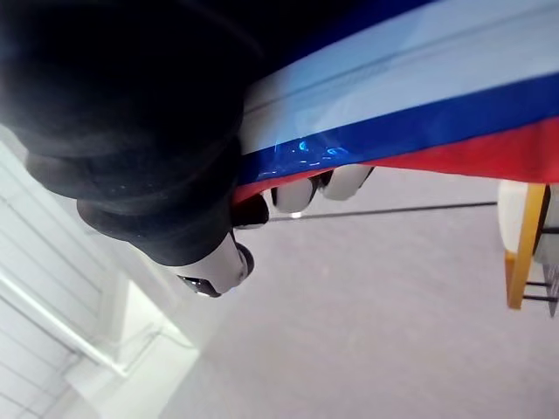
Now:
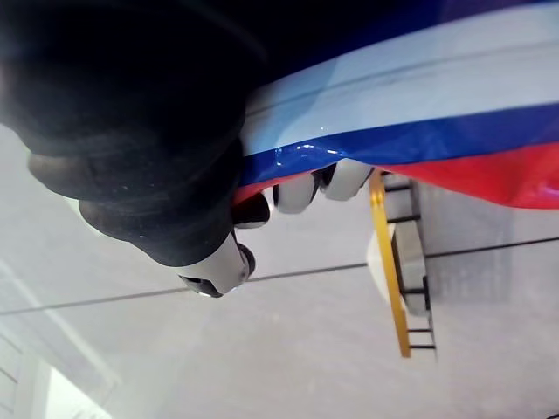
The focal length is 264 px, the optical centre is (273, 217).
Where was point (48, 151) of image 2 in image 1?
on the gripper
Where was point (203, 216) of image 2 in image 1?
on the gripper
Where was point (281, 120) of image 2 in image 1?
moved
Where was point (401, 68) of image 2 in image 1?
moved
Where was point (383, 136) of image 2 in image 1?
on the gripper
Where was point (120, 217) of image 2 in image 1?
on the gripper
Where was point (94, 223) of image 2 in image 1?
on the gripper
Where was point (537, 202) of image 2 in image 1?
out of view
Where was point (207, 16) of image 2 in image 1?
on the gripper
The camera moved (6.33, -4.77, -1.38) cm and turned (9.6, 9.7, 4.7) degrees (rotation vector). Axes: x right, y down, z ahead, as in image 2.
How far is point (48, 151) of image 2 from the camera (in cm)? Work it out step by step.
Same point in image 1: it moves with the camera, so can't triangulate
Depth ≈ 4.9 cm
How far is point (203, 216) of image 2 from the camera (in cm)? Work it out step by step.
Same point in image 1: it moves with the camera, so can't triangulate
Depth ≈ 6.9 cm
